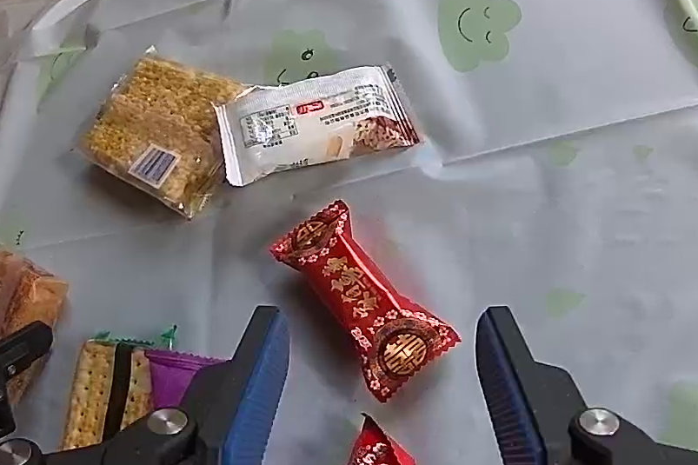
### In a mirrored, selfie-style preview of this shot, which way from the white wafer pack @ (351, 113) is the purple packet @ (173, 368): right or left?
Right

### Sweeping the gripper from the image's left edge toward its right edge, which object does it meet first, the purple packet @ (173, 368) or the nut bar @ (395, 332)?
The purple packet

